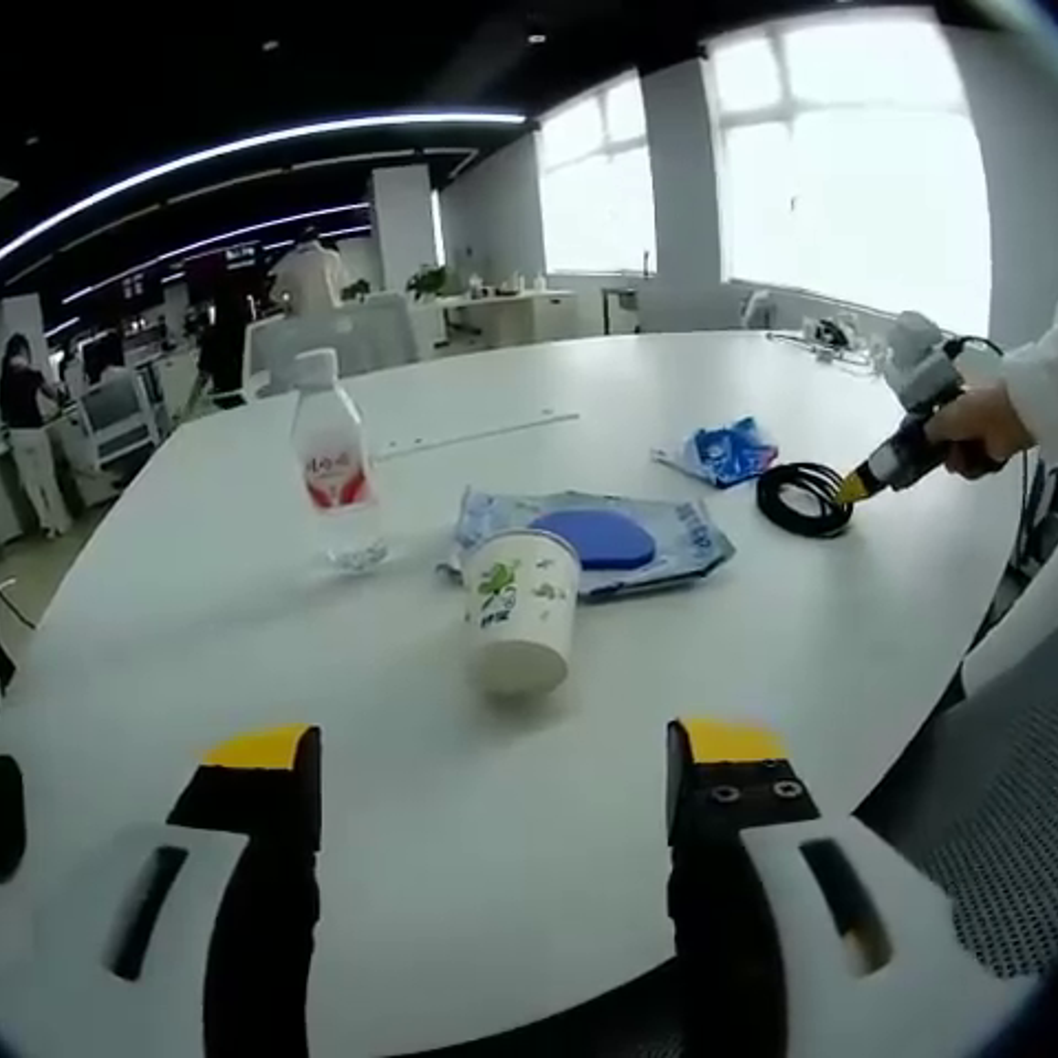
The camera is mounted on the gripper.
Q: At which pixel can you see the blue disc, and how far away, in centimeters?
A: (605, 538), 35.9 cm
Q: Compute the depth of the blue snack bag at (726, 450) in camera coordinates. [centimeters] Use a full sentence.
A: From the lens, the blue snack bag at (726, 450) is about 47.3 cm away.
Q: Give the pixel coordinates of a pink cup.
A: This image doesn't seem to have a pink cup in it.
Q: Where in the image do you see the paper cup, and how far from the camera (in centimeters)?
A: (521, 609), 23.4 cm
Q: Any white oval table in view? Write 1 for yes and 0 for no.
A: 1
